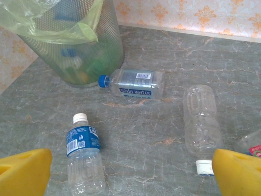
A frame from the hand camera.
Prompt: Which way to the thin green bag at x=61, y=25 from the tool tip, left or right?
Response: Left.

Prompt: How far in front of the tool tip does the thin green bag at x=61, y=25 sit along the approach axis, ignoring sideways offset in cm?
Response: About 22.4 cm.

